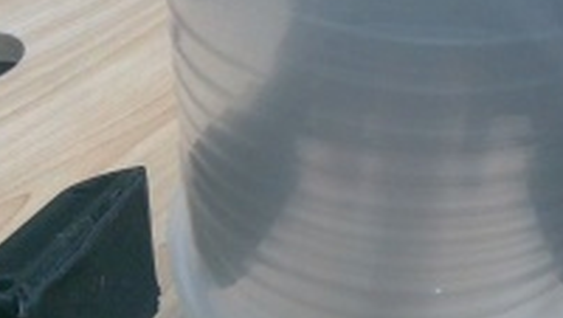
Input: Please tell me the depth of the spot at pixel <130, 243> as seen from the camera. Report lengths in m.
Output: Depth: 0.092 m.
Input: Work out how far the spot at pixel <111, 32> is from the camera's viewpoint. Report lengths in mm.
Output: The depth is 325 mm.
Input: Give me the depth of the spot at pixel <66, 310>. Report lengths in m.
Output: Depth: 0.074 m.
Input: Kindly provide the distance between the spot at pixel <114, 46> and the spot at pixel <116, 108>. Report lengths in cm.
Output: It's about 5.2 cm.
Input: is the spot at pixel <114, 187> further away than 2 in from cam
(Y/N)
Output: Y
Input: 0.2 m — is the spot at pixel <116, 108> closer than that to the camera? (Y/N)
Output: N
